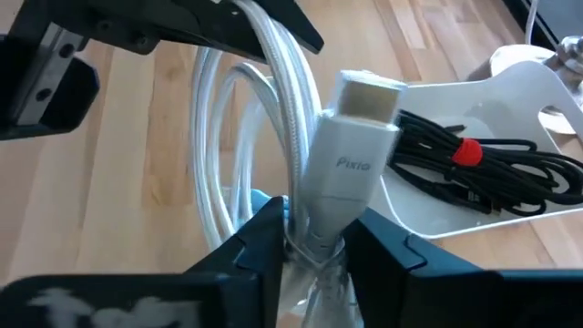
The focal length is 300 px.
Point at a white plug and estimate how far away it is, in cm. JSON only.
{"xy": [357, 135], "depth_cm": 7.4}
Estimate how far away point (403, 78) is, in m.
0.347
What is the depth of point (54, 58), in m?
0.112
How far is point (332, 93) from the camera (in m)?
0.327
